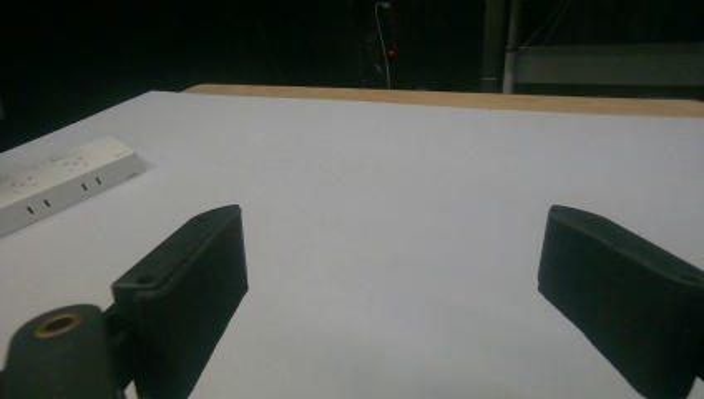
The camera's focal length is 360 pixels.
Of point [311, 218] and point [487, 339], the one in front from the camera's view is point [487, 339].
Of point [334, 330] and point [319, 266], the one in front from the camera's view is point [334, 330].
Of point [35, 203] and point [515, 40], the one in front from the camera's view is point [35, 203].
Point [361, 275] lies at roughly 22.3 centimetres from the camera.
